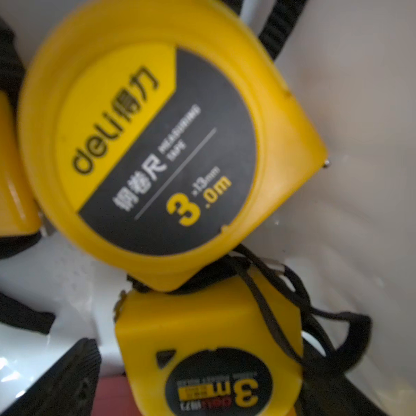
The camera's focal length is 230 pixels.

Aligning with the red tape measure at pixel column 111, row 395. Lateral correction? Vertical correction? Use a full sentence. In the wrist camera view, aligning the jaws with the red tape measure at pixel column 111, row 395 takes a move of 3.5 centimetres left and 2.2 centimetres down.
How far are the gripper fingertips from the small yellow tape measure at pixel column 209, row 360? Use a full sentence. Measured at the fingertips, my distance to the small yellow tape measure at pixel column 209, row 360 is 2.7 centimetres.
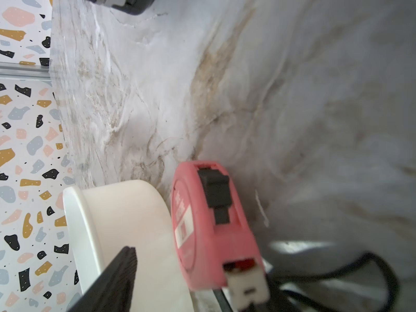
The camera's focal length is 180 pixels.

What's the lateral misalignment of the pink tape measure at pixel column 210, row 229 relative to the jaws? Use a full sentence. The horizontal offset in the image from the tool tip to the pink tape measure at pixel column 210, row 229 is 1.0 centimetres right.
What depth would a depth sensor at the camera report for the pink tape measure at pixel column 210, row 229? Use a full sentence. The z-distance from the camera to the pink tape measure at pixel column 210, row 229 is 6.8 centimetres.
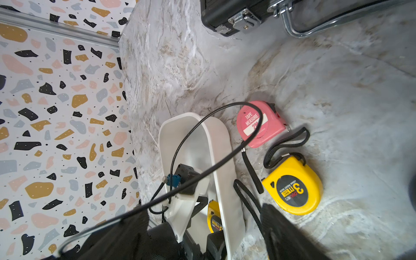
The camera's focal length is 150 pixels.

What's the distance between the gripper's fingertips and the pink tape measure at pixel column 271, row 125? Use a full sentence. The straight-line distance between the gripper tips and the pink tape measure at pixel column 271, row 125 is 14.0 centimetres.
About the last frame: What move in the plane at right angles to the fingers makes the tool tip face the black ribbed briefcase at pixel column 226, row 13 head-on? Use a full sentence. In the plane at right angles to the fingers, the tool must move to align with the black ribbed briefcase at pixel column 226, row 13 by 2.6 centimetres right and 12.6 centimetres up.
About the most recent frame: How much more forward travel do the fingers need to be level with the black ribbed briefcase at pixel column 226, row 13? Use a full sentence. Ignoring sideways offset, the black ribbed briefcase at pixel column 226, row 13 is ahead of the fingertips along the approach axis by 15.6 centimetres.
